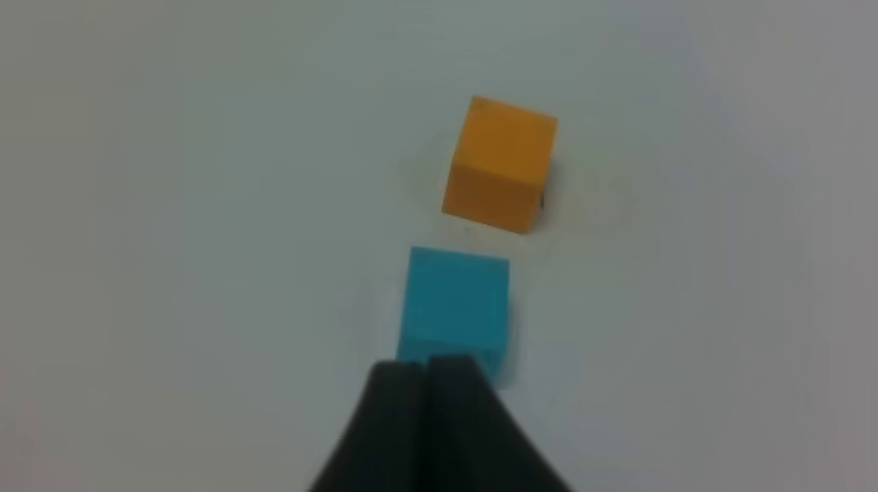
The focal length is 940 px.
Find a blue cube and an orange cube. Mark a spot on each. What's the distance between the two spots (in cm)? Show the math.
Blue cube: at (456, 305), depth ≈ 35.8 cm
Orange cube: at (500, 160), depth ≈ 40.1 cm
Difference in the image plane ≈ 6.0 cm
Depth difference = 40.1 - 35.8 = 4.3 cm
Distance = √(difference in the image plane² + depth difference²) = √(6.0² + 4.3²) = 7.4 cm
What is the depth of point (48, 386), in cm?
36.4
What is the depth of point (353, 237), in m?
0.417
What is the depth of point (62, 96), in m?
0.451
